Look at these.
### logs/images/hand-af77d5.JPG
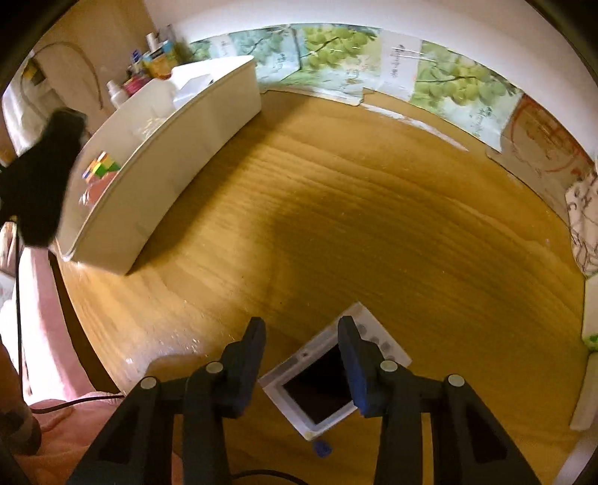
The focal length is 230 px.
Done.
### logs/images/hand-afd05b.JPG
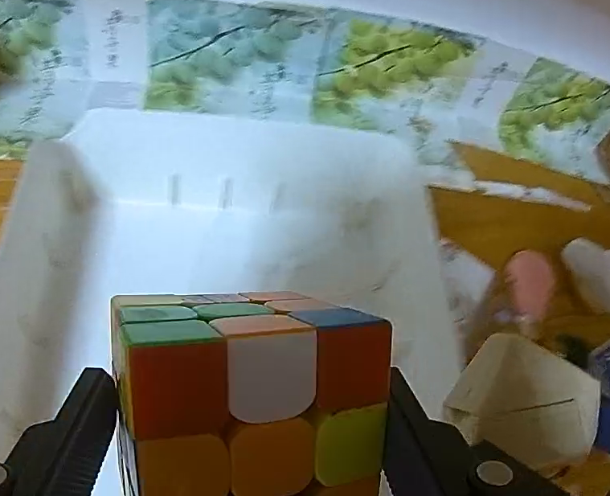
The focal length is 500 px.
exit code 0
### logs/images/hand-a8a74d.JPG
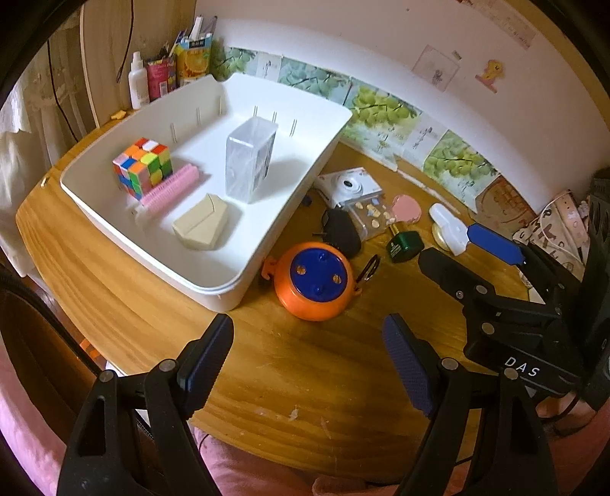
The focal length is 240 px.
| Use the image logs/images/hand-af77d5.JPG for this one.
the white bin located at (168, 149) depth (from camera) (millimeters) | 180 |
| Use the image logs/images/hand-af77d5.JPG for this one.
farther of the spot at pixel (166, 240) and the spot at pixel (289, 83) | spot at pixel (289, 83) |
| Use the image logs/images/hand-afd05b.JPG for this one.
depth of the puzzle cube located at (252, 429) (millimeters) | 88 |
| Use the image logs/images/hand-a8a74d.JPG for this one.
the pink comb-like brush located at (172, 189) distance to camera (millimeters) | 233 |
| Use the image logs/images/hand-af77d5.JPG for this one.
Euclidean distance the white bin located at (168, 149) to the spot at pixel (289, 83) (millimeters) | 251 |
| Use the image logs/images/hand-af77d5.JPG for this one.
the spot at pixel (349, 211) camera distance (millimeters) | 199 |
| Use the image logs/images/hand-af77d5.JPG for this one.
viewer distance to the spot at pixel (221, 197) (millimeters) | 222 |
